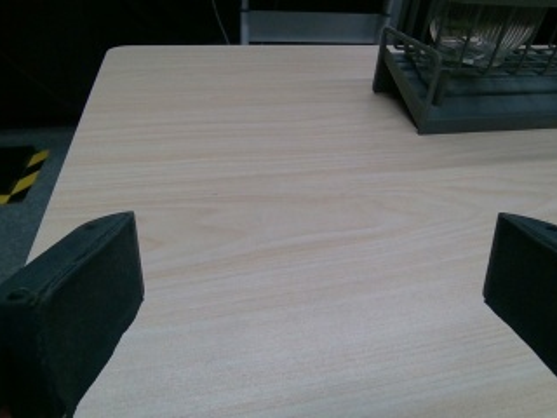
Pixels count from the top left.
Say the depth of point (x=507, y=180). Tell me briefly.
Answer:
It's roughly 25.4 centimeters from the lens.
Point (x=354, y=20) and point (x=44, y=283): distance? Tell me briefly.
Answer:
225.0 centimeters or so.
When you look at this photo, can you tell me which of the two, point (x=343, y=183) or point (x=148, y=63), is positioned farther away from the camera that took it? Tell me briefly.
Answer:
Point (x=148, y=63), by depth.
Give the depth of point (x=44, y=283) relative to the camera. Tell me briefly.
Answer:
6.1 centimeters from the camera.
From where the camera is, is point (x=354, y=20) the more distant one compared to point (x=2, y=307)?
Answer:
Yep.
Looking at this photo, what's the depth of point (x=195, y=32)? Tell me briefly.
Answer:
Close to 203.8 centimeters.
